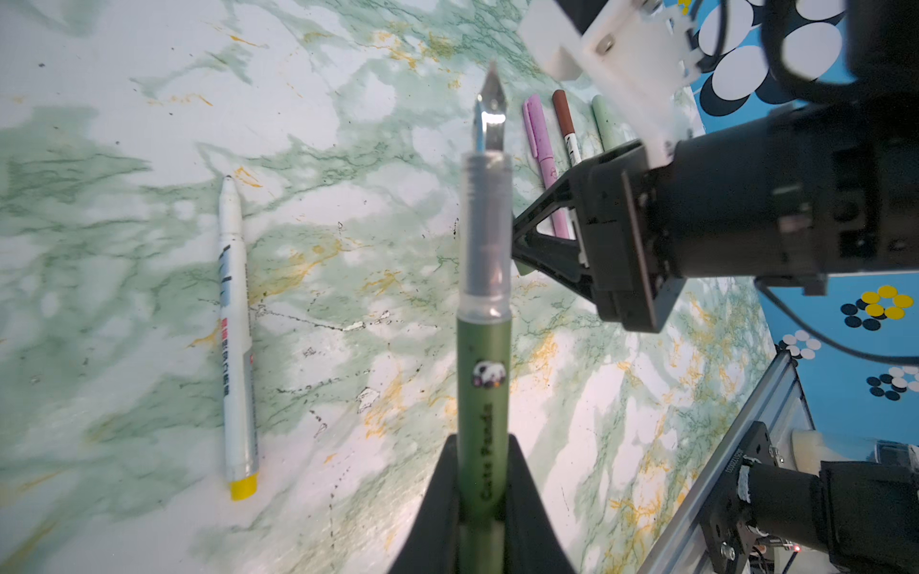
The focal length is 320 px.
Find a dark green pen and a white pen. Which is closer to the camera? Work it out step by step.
Dark green pen: pixel (476, 429), depth ≈ 6.5 cm
White pen: pixel (240, 445), depth ≈ 13.0 cm
Compare the depths: 6.5 < 13.0
Closer to the camera: dark green pen
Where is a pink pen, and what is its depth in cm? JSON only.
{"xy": [534, 120], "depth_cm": 28.0}
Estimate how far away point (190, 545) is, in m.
0.12
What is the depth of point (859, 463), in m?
0.30
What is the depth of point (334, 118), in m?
0.19
